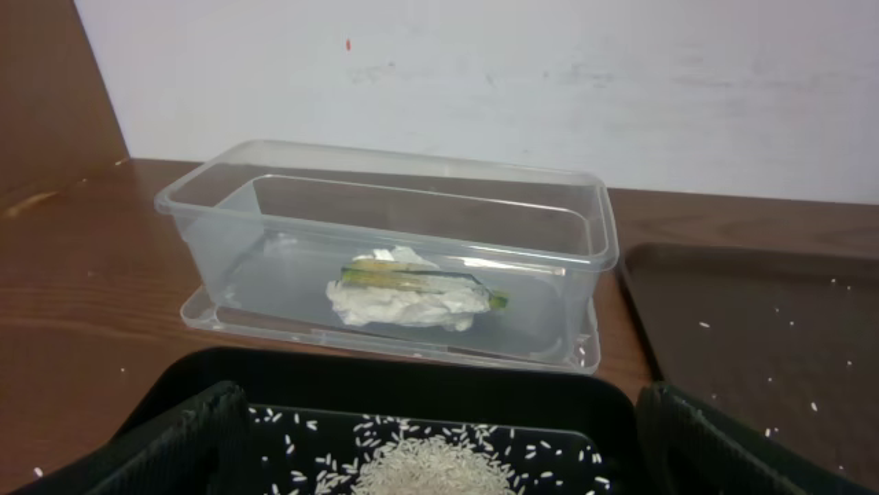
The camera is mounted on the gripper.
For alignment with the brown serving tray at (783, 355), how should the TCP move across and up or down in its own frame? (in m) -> 0.257 to the right, 0.146 down
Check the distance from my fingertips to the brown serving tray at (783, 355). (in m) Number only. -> 0.353
